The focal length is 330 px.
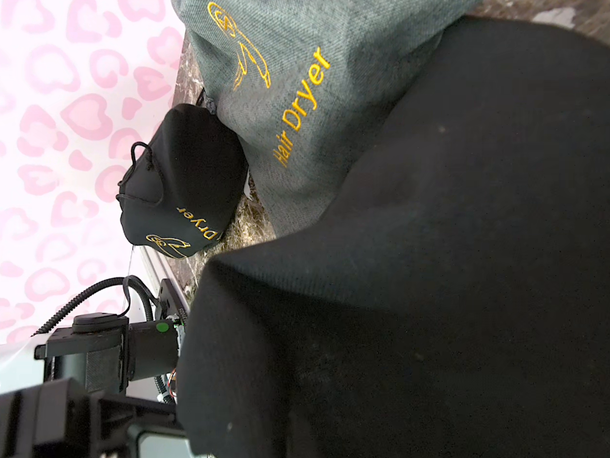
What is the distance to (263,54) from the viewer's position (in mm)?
192

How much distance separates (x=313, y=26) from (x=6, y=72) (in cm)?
54.2

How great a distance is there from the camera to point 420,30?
0.15 meters

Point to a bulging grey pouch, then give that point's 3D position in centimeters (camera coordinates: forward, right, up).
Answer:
(318, 50), at (15.5, 0.6, 8.0)

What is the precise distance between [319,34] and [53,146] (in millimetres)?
557

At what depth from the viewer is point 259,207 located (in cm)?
30.5

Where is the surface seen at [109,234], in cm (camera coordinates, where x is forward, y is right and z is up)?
(61.6, -39.0, -0.9)

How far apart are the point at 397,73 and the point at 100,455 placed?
19.9cm

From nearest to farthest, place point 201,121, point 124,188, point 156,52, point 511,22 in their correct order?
point 511,22 < point 201,121 < point 124,188 < point 156,52

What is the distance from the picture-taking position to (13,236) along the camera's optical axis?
1.715ft

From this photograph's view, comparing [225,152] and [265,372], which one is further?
[225,152]

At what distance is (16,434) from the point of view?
0.323 feet

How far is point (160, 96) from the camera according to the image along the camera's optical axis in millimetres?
566

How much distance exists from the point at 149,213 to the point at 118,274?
1.435ft

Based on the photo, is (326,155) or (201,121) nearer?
(326,155)

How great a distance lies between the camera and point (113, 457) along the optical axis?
12.1 cm

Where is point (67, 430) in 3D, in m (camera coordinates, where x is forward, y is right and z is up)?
(0.104, -0.079, -0.062)

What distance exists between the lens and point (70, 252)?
0.59 metres
